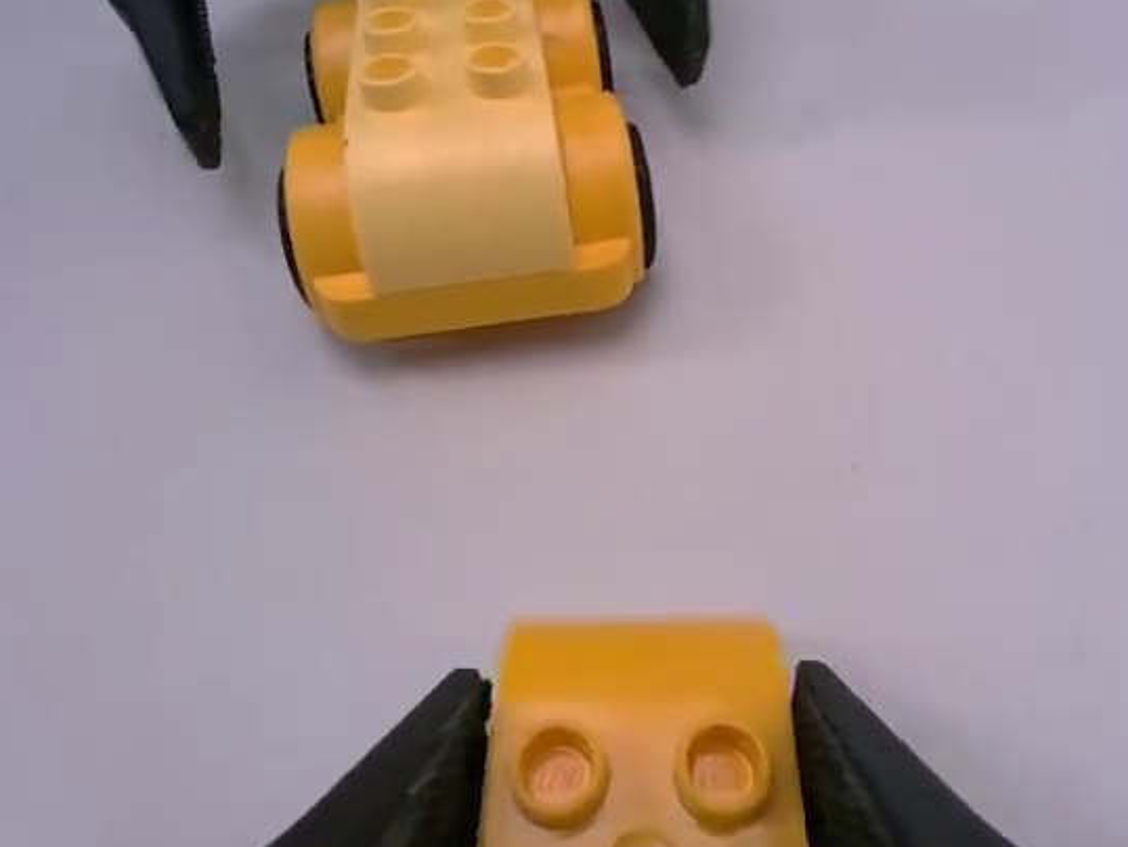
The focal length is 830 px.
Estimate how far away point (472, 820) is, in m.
0.09
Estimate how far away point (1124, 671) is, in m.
0.11
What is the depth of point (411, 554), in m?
0.12
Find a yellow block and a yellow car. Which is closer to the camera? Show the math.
Yellow block: pixel (640, 783), depth ~ 8.0 cm
Yellow car: pixel (468, 189), depth ~ 12.3 cm
Compare the depths: 8.0 < 12.3
Answer: yellow block
